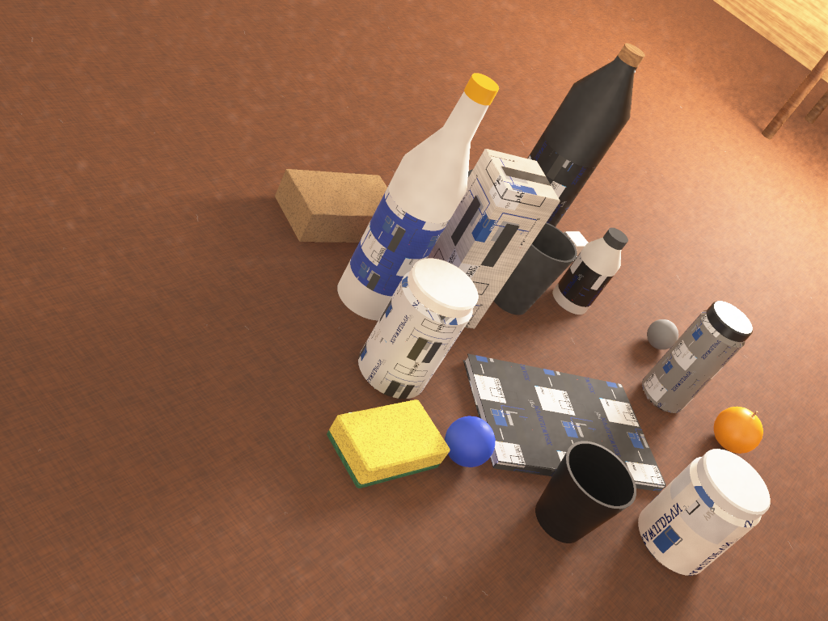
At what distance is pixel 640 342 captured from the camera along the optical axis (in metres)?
1.23

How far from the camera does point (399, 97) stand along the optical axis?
1.45 meters

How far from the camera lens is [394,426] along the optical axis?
0.86m

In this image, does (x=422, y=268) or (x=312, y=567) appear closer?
(x=312, y=567)

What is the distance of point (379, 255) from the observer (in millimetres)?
954

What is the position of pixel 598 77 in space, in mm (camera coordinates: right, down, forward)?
(240, -302, 1133)

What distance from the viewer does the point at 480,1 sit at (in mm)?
1990

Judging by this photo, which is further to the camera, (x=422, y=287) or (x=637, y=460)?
(x=637, y=460)

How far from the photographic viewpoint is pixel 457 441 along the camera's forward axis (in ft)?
2.86

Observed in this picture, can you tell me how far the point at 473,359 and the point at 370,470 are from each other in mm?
255

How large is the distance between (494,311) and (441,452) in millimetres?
309

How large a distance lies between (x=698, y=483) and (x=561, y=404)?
0.644ft

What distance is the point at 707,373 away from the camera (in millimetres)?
1079

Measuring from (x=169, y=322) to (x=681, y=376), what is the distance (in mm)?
621

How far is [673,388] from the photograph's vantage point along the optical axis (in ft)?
3.61

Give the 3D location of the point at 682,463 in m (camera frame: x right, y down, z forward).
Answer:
(0.327, 0.187, 1.066)

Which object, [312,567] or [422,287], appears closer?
[312,567]
